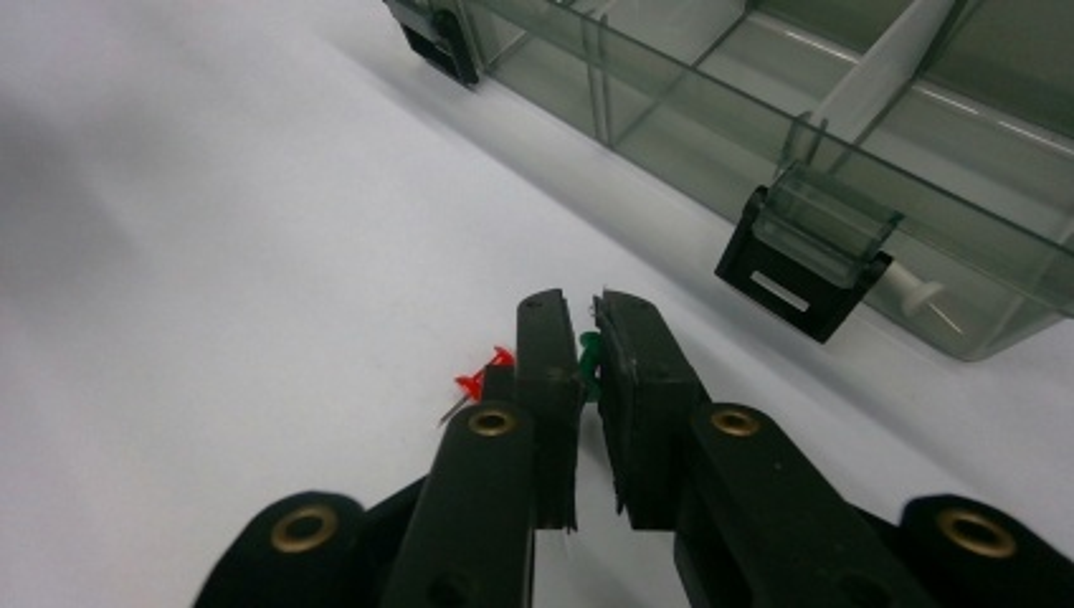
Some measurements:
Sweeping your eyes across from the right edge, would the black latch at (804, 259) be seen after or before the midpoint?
Before

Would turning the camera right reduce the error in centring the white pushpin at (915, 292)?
Yes

